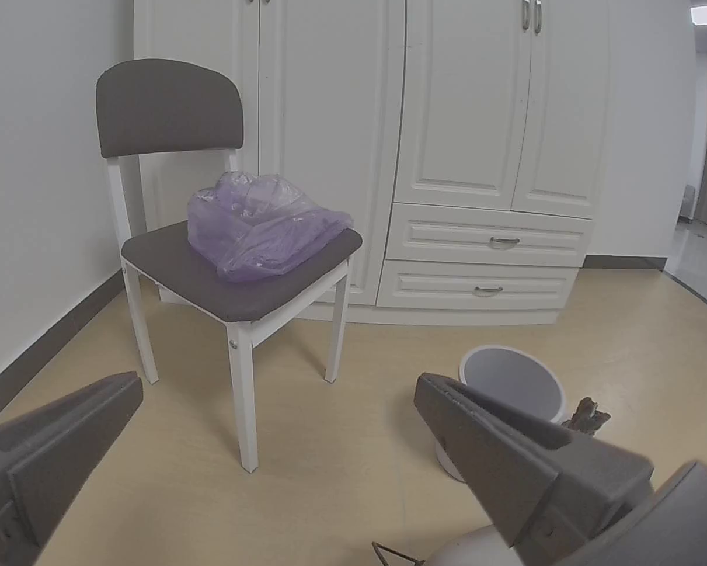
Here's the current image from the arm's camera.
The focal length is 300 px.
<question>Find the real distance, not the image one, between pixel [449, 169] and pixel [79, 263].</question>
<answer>1231 mm</answer>
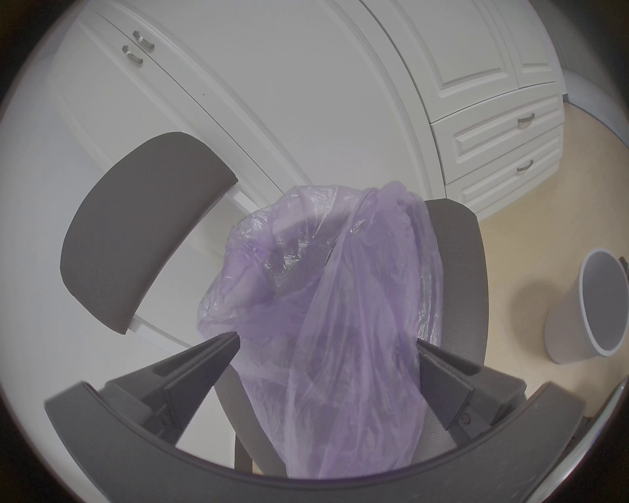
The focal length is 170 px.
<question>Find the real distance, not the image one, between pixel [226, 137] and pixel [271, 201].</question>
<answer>194 mm</answer>
